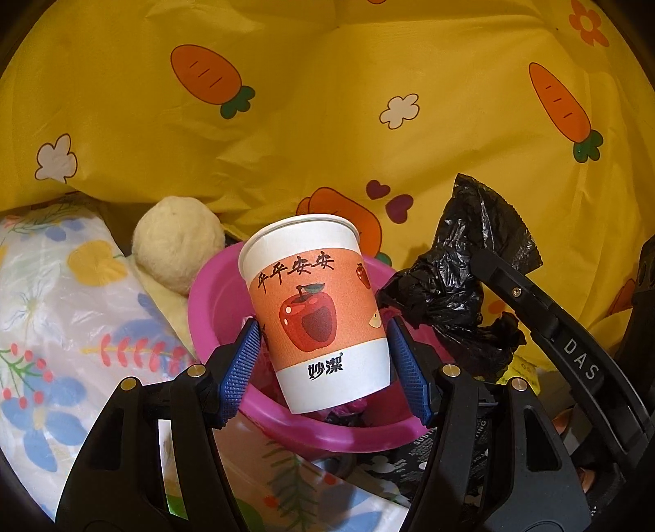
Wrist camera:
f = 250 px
If a depth map placed the cream plush ball at the distance where the paper cup really is, would the mapped distance for the cream plush ball be too low or too high?
Options: too high | too low

too low

Someone says the cream plush ball is nearer to the camera than the paper cup. Are they right?
Options: no | yes

no

If the paper cup is tapped gently on its right side as the camera sees it, so it shifts a bit, are the cream plush ball and the paper cup further apart or closer together afterwards?
Options: further apart | closer together

closer together

